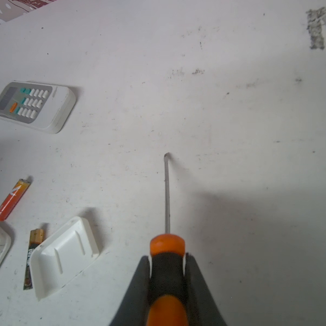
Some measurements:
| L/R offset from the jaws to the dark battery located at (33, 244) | 4.5 inches to the left. |
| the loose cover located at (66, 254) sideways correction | 3.3 inches to the left. |
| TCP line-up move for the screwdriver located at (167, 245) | 0.0 inches to the right / 0.5 inches up. |
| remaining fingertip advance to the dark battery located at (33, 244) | 1.9 inches. |
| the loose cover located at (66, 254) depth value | 6.0 inches. |
